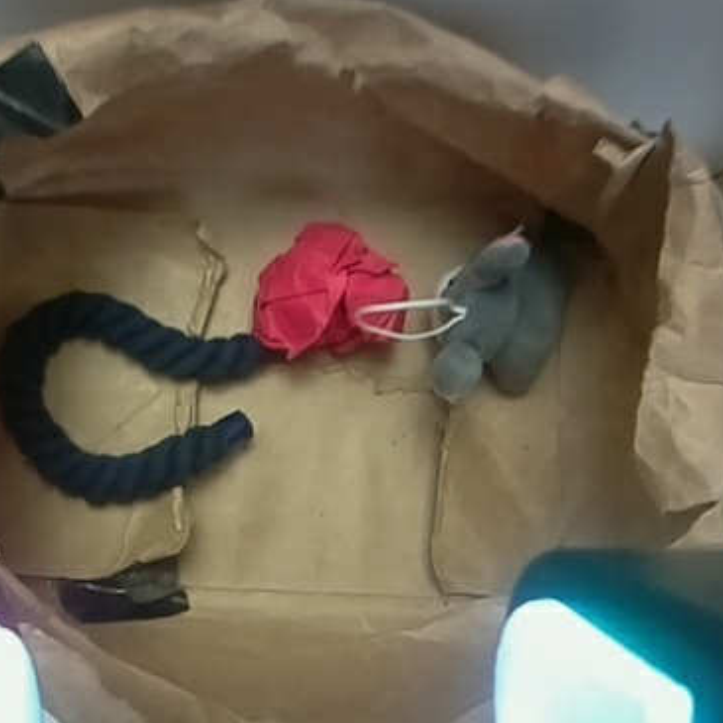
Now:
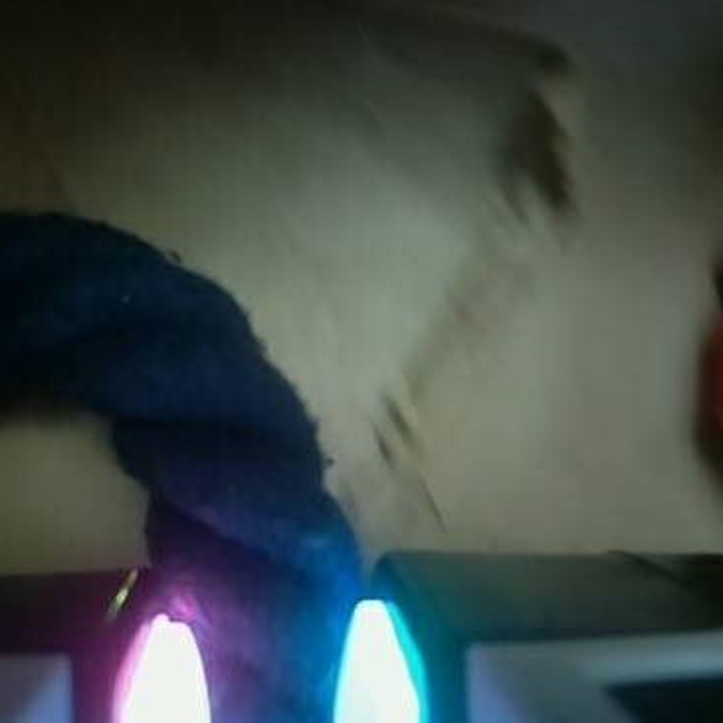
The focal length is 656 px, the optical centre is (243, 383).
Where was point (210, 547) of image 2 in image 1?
[146, 364]
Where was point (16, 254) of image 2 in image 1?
[72, 293]
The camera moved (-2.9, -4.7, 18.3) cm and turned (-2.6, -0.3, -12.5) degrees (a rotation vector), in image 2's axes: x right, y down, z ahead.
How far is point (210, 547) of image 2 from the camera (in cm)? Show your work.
Same point in image 1: (146, 364)
Lens distortion: small
Corrected for the turn = (146, 364) rotated by (2.6, 0.3, 12.5) degrees = (159, 314)
Parallax in y = 314 - 547 = -233 px
Pixels from centre = 314 - 383 = -69 px
Depth = (focal length * move down - pixels from centre * move ahead) / parallax = (656 * (-4.7) - (-69) * 18.3) / (-233) = (-3083.2 - (-1262.7)) / (-233) = -1820.5 / (-233) = 7.8 cm
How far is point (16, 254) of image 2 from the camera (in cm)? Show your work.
Same point in image 1: (72, 293)
Lens distortion: small
Corrected for the turn = (72, 293) rotated by (2.6, 0.3, 12.5) degrees = (101, 228)
Parallax in x = 101 - 16 = 85 px
Pixels from centre = 101 - 243 = -142 px
Depth = (focal length * move right - pixels from centre * move ahead) / parallax = (656 * (-2.9) - (-142) * 18.3) / 85 = (-1902.4 - (-2598.6)) / 85 = 696.2 / 85 = 8.2 cm
